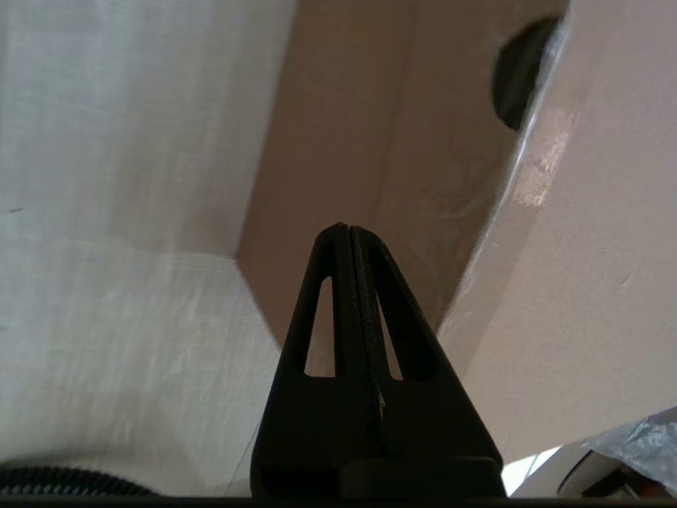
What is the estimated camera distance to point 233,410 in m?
0.377

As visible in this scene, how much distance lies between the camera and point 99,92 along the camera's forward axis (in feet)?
0.677

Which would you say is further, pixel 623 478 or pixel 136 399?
pixel 623 478

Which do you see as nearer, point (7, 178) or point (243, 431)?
point (7, 178)

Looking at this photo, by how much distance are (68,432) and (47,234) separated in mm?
158

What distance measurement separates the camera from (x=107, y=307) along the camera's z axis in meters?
0.267

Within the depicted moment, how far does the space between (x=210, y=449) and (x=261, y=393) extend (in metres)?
0.074

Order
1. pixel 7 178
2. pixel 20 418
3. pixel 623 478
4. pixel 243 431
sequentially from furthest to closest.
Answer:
pixel 623 478 > pixel 243 431 > pixel 20 418 > pixel 7 178

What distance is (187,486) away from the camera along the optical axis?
40.3 cm

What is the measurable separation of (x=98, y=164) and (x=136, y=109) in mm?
34

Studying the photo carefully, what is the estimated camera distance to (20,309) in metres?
0.246

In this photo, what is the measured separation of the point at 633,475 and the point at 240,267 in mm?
1235

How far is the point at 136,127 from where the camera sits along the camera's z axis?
8.71 inches

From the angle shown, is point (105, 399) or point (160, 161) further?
point (105, 399)

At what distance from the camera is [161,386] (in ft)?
1.059

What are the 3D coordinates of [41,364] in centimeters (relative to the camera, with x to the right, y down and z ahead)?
(-18.4, 6.8, 26.9)

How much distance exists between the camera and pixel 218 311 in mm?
308

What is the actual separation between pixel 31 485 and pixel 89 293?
0.466 feet

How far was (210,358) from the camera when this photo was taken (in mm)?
331

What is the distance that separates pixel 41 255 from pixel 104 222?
38mm

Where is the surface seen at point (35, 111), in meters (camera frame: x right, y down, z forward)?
(-0.137, -0.064, 0.198)

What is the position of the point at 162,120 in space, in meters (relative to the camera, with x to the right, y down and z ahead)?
(-0.089, -0.067, 0.225)

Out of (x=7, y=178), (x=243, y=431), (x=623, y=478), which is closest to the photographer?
(x=7, y=178)
